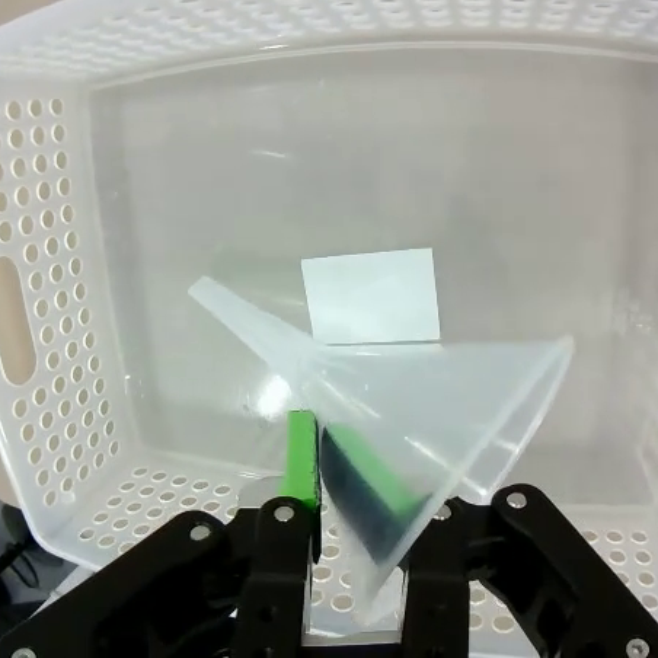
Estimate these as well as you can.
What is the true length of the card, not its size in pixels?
About 4.9 centimetres, I think.

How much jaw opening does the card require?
3.4 centimetres or so.

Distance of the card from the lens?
That's 19.4 centimetres.

